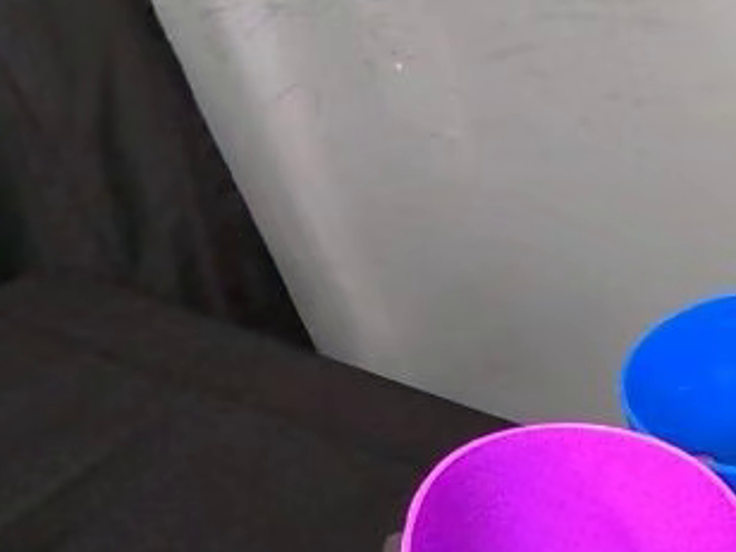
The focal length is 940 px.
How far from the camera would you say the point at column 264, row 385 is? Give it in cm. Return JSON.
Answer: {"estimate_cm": 58.3}
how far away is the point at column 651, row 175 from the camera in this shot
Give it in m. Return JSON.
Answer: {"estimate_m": 0.706}
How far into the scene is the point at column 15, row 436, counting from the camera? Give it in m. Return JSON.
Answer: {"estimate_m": 0.620}
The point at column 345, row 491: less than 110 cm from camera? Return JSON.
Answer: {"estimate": true}
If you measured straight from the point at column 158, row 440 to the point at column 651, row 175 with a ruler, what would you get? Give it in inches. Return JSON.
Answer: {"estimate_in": 15.9}
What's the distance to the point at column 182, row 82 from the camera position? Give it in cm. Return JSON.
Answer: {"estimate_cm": 93.2}
